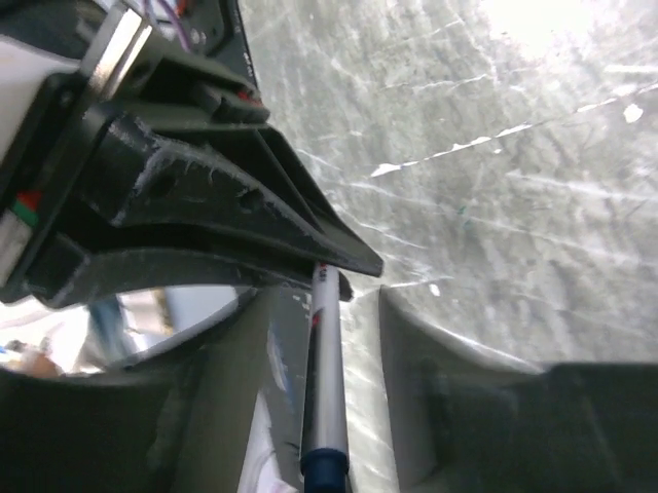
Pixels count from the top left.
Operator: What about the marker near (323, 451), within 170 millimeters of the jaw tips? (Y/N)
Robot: Y
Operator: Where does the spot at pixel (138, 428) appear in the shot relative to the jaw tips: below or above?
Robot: below
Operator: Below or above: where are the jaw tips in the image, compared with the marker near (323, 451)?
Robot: above
